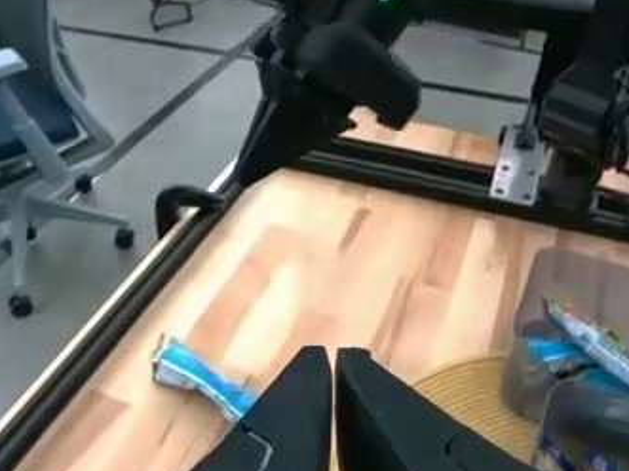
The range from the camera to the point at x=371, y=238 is 69.0 cm.
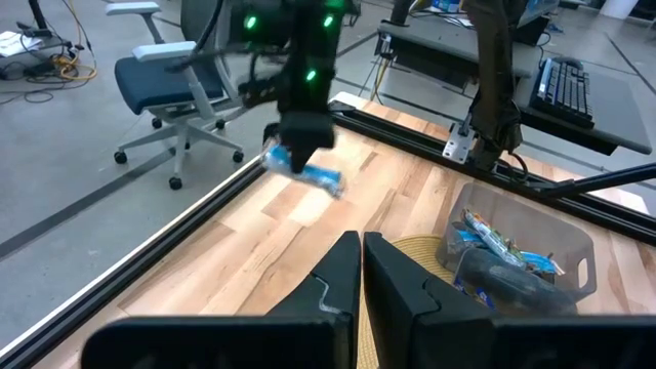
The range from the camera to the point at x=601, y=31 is 503.6 cm.
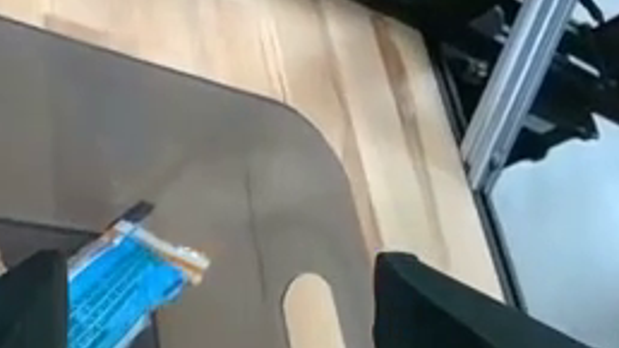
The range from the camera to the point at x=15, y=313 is 7.9 cm.
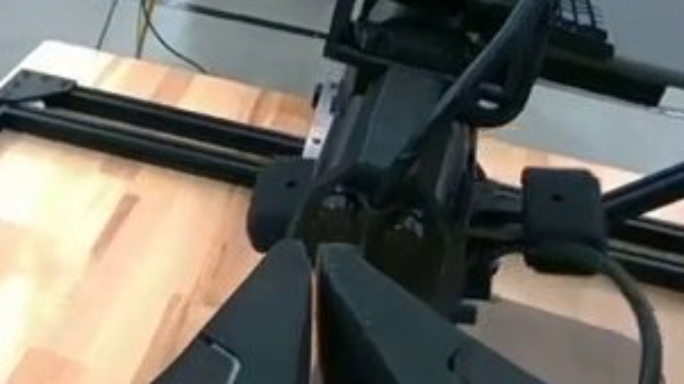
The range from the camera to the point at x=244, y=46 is 272.7 cm.
